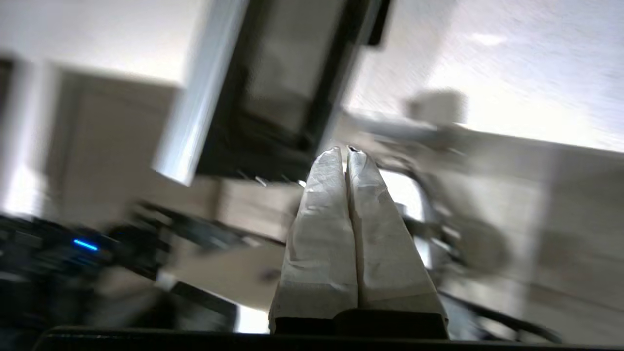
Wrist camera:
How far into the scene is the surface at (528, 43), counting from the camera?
around 40.2 centimetres
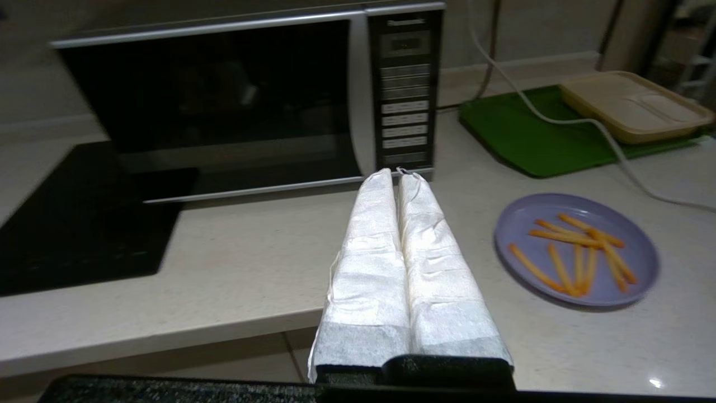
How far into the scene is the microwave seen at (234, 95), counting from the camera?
around 48.9 centimetres
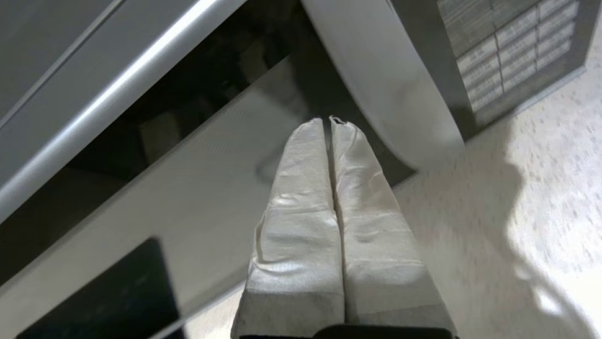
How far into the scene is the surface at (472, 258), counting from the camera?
around 32.3 centimetres
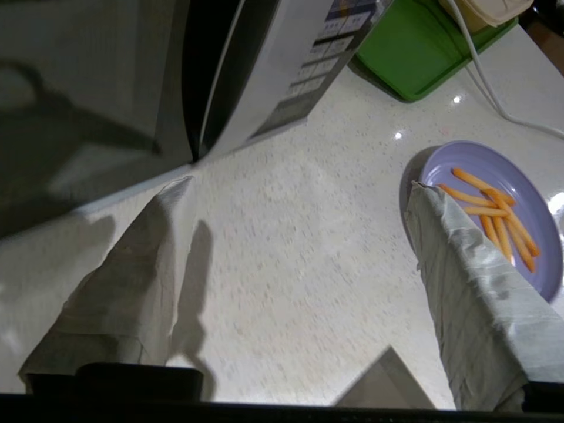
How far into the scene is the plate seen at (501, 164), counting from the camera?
around 45.3 centimetres
